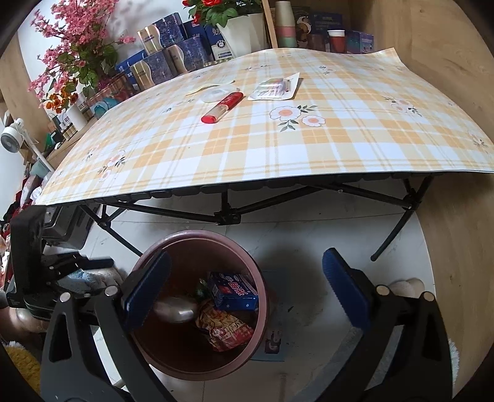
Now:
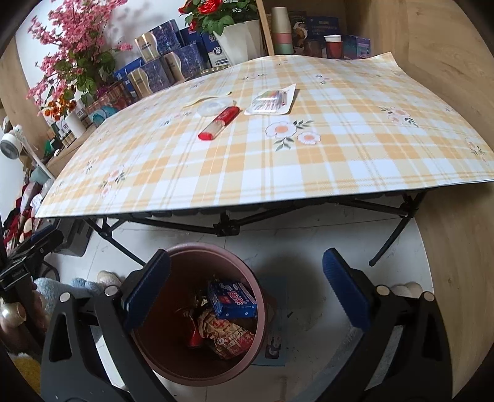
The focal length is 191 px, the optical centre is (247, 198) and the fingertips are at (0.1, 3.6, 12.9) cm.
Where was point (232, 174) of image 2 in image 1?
[235, 153]
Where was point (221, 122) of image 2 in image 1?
[225, 106]
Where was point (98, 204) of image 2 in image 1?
[96, 188]
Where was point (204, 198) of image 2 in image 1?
[206, 177]
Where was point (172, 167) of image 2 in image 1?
[173, 148]
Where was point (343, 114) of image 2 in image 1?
[347, 101]
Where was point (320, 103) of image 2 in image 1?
[323, 91]
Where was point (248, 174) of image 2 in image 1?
[252, 153]
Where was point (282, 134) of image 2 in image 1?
[287, 116]
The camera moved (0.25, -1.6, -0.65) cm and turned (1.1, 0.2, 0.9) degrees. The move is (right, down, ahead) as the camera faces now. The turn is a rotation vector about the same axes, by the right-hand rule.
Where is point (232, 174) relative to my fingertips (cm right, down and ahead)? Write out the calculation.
In image 1: (235, 153)
Lens distortion: small
With the camera's turn undone = (235, 153) rotated by (-1.1, -0.2, -0.9) degrees = (234, 157)
Parallax in y = 157 − 174 = -17 px
Pixels from centre = 157 − 198 = -41 px
Depth = (focal length × move down − pixels from centre × move ahead) ÷ parallax = (191 × (-1.6) − (-41) × (-0.65)) ÷ (-17) = (-305.6 − 26.65) ÷ (-17) = -332.25 ÷ (-17) = 19.5 cm
Right of the camera = (x − centre x) × depth ÷ focal length = (232 − 247) × 19.5 ÷ 191 = -1.5 cm
Down from the camera = (y − centre y) × depth ÷ focal length = (174 − 198) × 19.5 ÷ 191 = -2.5 cm
From the fingertips = (right, down, depth) − fingertips = (-1.5, -2.5, 19.5) − (0.1, 3.6, 12.9) = (-1.6, -6.1, 6.6) cm
Between the fingers? no
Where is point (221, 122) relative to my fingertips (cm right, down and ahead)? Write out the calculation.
In image 1: (225, 106)
Lens distortion: too large to triangulate
Depth by eye ≈ 25.4 cm
Right of the camera ≈ -3.6 cm
Down from the camera ≈ -10.8 cm
From the fingertips = (right, down, depth) − fingertips = (-3.6, -10.8, 25.4) − (0.1, 3.6, 12.9) = (-3.7, -14.4, 12.5) cm
Between the fingers? no
